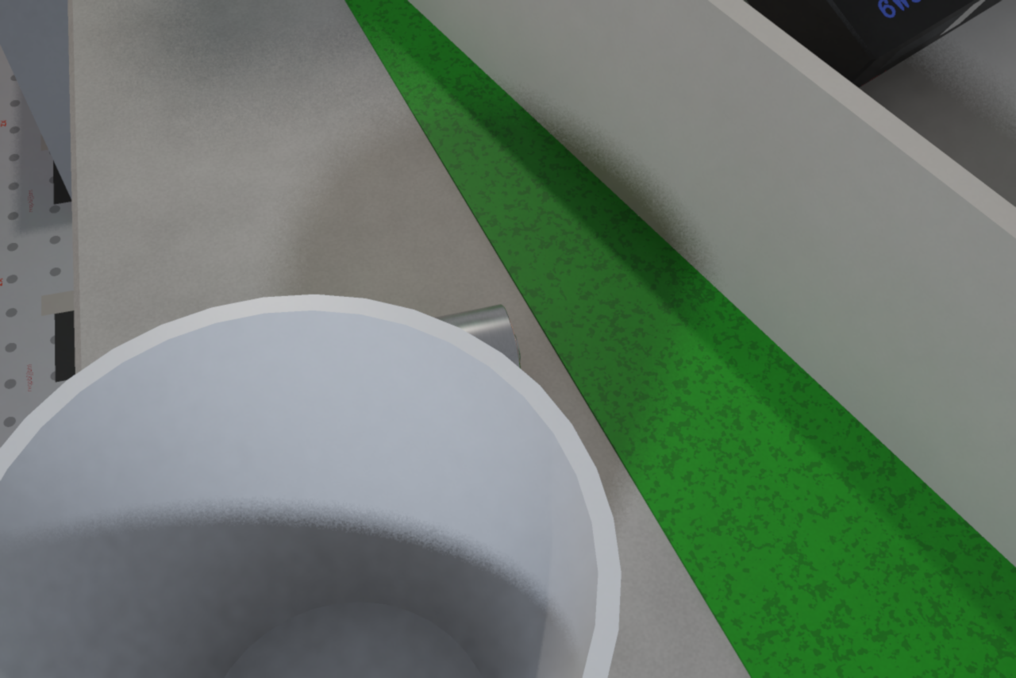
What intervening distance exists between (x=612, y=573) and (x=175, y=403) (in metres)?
0.074

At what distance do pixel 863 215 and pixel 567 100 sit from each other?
0.097 metres

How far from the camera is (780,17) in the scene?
31.1 centimetres

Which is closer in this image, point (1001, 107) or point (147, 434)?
point (147, 434)

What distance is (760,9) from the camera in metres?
0.316

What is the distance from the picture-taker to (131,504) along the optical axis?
0.186 meters

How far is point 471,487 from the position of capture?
0.634ft

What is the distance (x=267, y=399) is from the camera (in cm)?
18.9

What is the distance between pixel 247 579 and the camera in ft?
0.716

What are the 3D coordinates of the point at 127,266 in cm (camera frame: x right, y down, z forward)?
(-9.5, -1.8, 28.9)

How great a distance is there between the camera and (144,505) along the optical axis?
18.8cm

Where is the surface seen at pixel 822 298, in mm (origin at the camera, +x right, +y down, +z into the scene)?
(68, -9, 251)

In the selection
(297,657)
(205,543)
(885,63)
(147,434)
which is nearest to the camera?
(147,434)

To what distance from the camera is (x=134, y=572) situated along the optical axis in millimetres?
192

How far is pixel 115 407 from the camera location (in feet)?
0.570

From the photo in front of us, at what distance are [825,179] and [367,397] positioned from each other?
10.3 cm

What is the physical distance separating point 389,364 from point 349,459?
0.027 metres

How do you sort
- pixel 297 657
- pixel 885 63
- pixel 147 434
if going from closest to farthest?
pixel 147 434 < pixel 297 657 < pixel 885 63

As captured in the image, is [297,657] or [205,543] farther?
[297,657]

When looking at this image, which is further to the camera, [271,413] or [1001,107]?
[1001,107]

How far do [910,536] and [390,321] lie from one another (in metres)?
0.134

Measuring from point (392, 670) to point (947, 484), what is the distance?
12.3 cm

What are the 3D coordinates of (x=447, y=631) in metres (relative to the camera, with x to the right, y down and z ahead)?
(-0.012, 0.058, 0.232)
